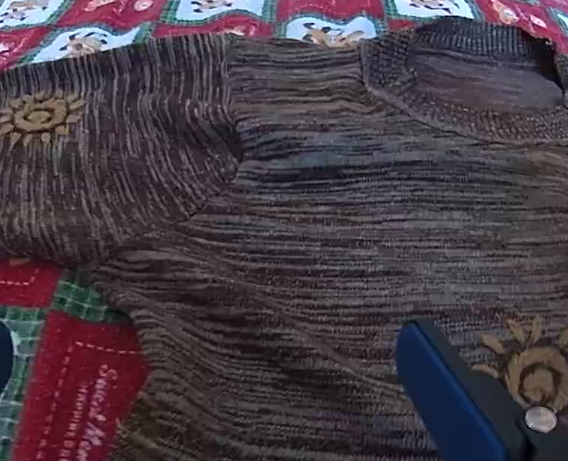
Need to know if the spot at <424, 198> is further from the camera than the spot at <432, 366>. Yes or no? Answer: yes
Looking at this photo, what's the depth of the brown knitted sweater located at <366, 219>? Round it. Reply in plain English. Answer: It's roughly 19 centimetres from the lens.
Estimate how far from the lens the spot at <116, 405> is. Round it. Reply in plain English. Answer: The depth is 14 centimetres.
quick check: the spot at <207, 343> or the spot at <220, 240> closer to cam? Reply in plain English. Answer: The spot at <207, 343>, by the look of it.
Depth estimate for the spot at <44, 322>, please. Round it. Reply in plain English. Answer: Around 16 centimetres.
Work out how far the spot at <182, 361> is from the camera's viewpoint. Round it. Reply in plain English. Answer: 14 centimetres or so.
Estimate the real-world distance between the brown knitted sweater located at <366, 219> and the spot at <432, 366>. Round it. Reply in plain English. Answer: ~10 centimetres
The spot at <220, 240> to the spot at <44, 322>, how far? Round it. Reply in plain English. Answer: It's about 8 centimetres.
